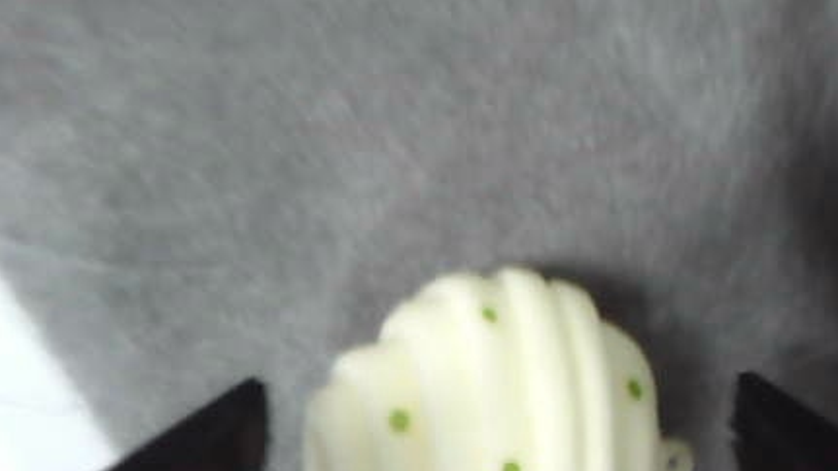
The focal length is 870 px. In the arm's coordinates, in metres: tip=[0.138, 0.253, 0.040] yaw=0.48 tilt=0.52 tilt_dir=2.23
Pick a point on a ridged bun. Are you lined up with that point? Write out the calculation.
Ridged bun: pixel (494, 460)
Spot straight below the gripper: (504, 406)
Error right in the picture ≈ -0.001 m
Error up in the picture ≈ -0.005 m
Picture right, in the arm's axes = (cos(yaw), sin(yaw)) = (cos(0.48), sin(0.48)) = (0.887, 0.462)
Picture up, in the arm's axes = (-sin(yaw), cos(yaw)) = (-0.462, 0.887)
Move = error right × picture right + error up × picture up = -0.001 × (0.887, 0.462) + (-0.005) × (-0.462, 0.887) = (0.001, -0.005) m
New position = tip + move = (0.138, 0.253) + (0.001, -0.005) = (0.139, 0.248) m
Length of the move = √(0.001² + (-0.005)²) = 0.005 m
Lined up (within 0.02 m)? 0.005 < 0.02, so yes
